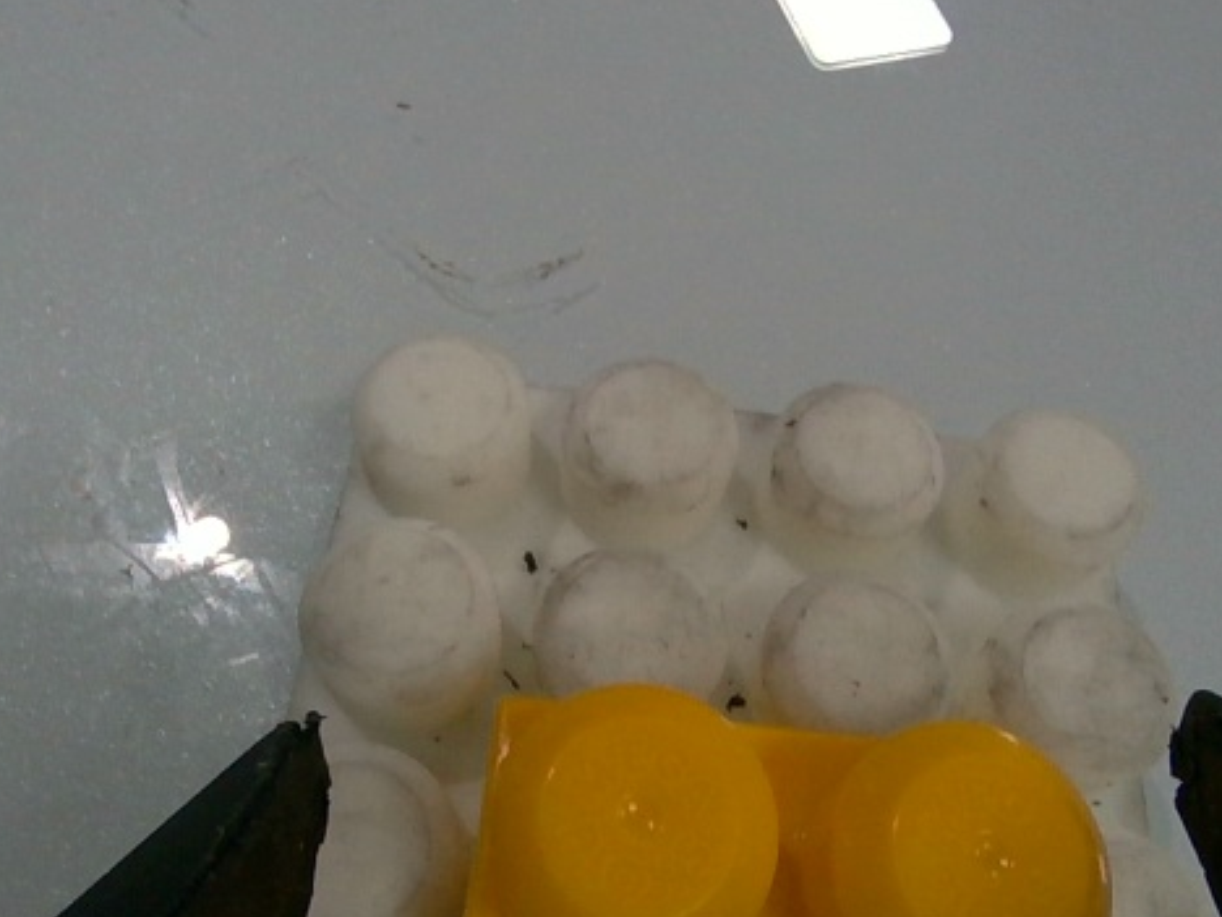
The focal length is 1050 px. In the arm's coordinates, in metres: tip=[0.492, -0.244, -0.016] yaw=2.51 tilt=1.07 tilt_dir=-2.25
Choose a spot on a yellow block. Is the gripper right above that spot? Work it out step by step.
Yellow block: pixel (774, 866)
Going straight down, the gripper lands at: (717, 706)
Error right in the picture ≈ 0.005 m
Error up in the picture ≈ -0.015 m
Picture right, in the arm's axes = (cos(yaw), sin(yaw)) = (cos(2.51), sin(2.51)) = (-0.807, 0.590)
Picture up, in the arm's axes = (-sin(yaw), cos(yaw)) = (-0.590, -0.807)
Move = error right × picture right + error up × picture up = 0.005 × (-0.807, 0.590) + (-0.015) × (-0.590, -0.807) = (0.005, 0.015) m
Target = tip + move = (0.492, -0.244) + (0.005, 0.015) = (0.497, -0.229) m
Length of the move = √(0.005² + 0.015²) = 0.016 m
Lined up (within 0.02 m)? 0.016 < 0.02, so yes
